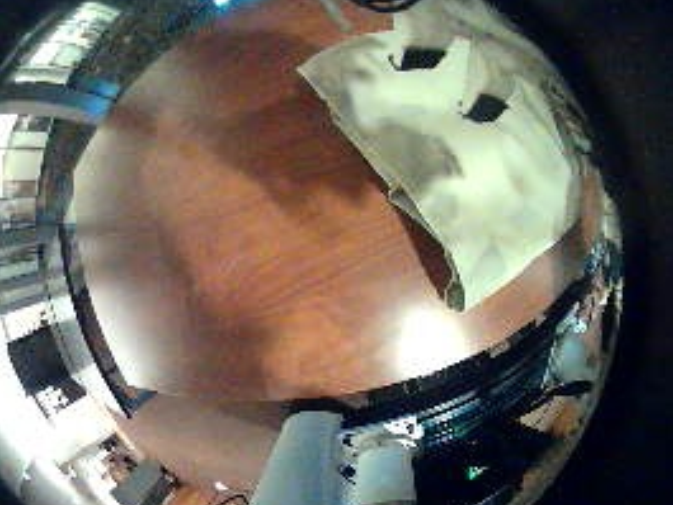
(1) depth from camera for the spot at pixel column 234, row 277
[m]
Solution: 0.170
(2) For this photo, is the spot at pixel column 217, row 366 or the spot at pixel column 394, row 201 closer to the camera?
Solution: spot at pixel column 394, row 201
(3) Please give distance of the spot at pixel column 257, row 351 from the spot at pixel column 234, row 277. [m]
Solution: 0.086
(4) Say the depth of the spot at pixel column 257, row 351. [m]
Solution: 0.176
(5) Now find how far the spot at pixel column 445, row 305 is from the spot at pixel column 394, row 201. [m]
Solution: 0.106
